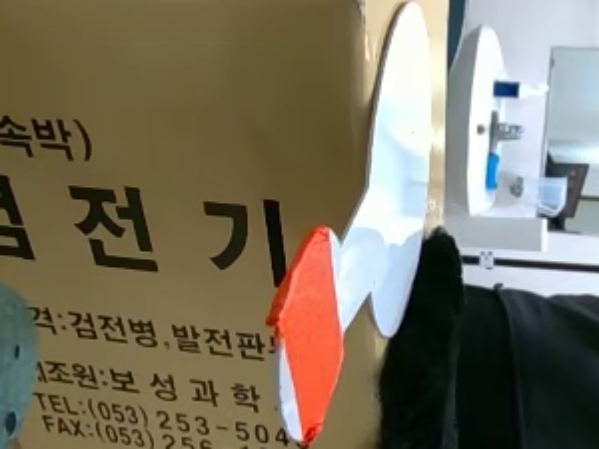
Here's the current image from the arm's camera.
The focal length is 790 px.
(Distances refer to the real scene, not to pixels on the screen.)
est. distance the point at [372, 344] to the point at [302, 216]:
1.3 inches
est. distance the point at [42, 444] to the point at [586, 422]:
33.8 inches
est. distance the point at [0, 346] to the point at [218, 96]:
2.3 inches
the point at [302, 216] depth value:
6.0 inches
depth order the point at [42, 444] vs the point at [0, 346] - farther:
the point at [42, 444]
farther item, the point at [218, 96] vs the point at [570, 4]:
the point at [570, 4]
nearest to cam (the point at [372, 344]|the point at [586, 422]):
the point at [372, 344]
